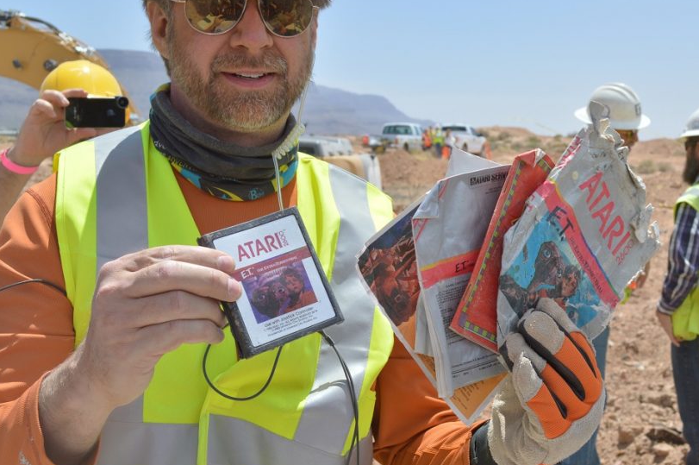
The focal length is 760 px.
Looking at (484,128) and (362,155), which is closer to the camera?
(362,155)

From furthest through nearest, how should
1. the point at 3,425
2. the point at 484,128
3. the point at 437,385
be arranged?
the point at 484,128, the point at 437,385, the point at 3,425

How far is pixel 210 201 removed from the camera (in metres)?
2.00

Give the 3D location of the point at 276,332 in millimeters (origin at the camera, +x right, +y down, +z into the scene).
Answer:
(-144, 197, 1512)

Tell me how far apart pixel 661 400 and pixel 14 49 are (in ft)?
26.8

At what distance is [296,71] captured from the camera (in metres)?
2.08

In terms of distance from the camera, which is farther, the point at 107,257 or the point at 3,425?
the point at 107,257

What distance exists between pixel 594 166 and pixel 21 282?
129cm

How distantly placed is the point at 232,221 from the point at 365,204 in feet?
1.35

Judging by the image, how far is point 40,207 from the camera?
1795mm

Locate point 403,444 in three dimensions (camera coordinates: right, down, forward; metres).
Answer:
(0.15, 0.57, 2.05)

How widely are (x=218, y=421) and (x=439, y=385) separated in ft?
1.70

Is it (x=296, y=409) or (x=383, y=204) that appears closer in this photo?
(x=296, y=409)

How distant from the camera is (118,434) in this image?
68.3 inches

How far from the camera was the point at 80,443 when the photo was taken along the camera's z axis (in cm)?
147

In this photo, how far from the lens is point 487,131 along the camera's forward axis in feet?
203

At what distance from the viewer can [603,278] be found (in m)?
1.76

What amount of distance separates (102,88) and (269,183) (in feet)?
8.63

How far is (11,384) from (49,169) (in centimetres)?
1667

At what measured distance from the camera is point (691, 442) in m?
5.01

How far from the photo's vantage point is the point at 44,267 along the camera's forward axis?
171cm

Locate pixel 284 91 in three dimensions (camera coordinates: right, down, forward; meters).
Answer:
(-0.17, -0.38, 2.03)

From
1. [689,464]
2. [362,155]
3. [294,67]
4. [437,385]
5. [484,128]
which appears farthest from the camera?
[484,128]
